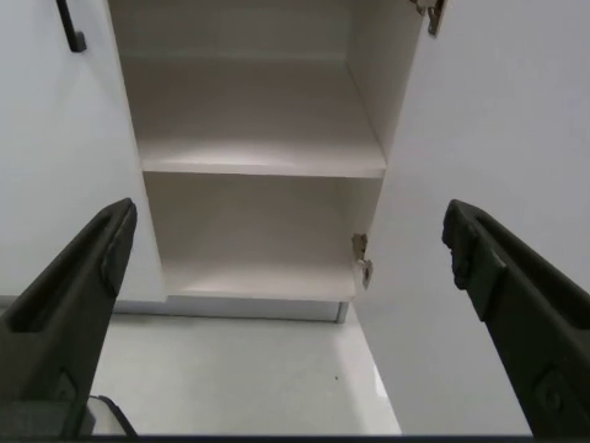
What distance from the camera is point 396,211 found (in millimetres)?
580

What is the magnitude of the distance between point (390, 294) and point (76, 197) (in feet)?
1.648

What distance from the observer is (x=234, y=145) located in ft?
2.078

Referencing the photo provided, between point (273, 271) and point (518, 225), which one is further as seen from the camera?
point (273, 271)

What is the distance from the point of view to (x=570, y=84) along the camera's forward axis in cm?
29.0

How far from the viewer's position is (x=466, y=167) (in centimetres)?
41.1

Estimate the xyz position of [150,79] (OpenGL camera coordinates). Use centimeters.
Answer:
(-29.5, 28.8, -79.1)

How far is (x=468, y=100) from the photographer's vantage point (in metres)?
0.403

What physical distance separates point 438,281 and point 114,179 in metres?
0.464

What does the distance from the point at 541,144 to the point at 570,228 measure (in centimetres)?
6.7

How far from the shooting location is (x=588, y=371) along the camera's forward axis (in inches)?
2.78

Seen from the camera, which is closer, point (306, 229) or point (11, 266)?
point (11, 266)

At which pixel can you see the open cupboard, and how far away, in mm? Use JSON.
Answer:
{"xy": [242, 160], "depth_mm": 602}

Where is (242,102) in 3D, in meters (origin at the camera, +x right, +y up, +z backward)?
(-0.102, 0.225, -0.758)

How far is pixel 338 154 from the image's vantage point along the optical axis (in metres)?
0.630

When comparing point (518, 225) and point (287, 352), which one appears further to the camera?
point (287, 352)

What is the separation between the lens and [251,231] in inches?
34.58

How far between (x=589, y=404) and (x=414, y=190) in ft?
1.541
